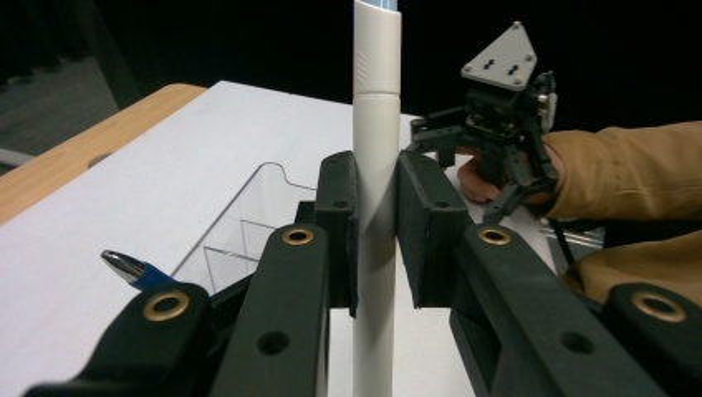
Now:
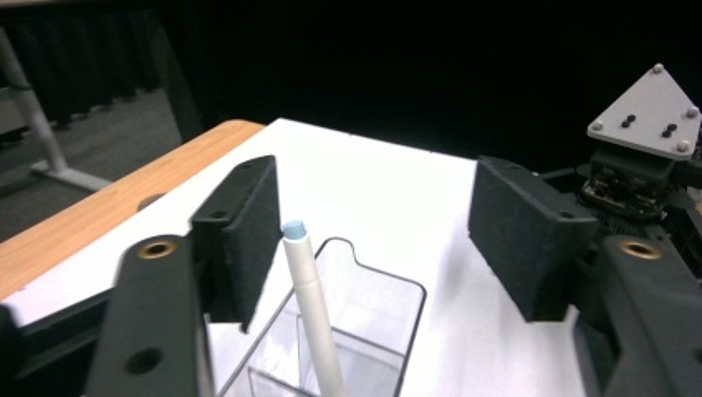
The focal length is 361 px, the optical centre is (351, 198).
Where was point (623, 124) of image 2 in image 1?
[485, 67]
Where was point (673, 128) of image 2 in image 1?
[515, 67]
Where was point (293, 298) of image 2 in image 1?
[235, 205]
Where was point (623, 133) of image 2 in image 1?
[484, 73]
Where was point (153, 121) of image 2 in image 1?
[84, 93]
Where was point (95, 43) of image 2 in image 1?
[0, 4]
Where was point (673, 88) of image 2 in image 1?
[522, 39]
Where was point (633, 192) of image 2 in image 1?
[499, 121]
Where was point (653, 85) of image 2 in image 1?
[510, 37]
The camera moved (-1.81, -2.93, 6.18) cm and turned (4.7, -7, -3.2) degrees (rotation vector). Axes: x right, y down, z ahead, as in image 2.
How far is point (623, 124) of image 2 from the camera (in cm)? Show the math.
Match in image 1: (485, 67)
Lens distortion: small
Without the rotation = (485, 67) rotated by (-4.7, 7, 3.2) degrees = (540, 102)
Disparity in x = 540 - 623 = -83 px
Pixels from centre = 540 - 351 = 189 px
Depth = (focal length * move right - pixels from centre * move ahead) / disparity = (361 * (-1.81) - 189 * 6.18) / (-83) = (-653.41 - 1168.02) / (-83) = -1821.43 / (-83) = 21.9 cm
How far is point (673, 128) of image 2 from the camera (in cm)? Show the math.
Match in image 1: (515, 67)
Lens distortion: small
Without the rotation = (515, 67) rotated by (-4.7, 7, 3.2) degrees = (573, 103)
Disparity in x = 573 - 673 = -100 px
Pixels from centre = 573 - 351 = 222 px
Depth = (focal length * move right - pixels from centre * move ahead) / disparity = (361 * (-1.81) - 222 * 6.18) / (-100) = (-653.41 - 1371.96) / (-100) = -2025.37 / (-100) = 20.3 cm
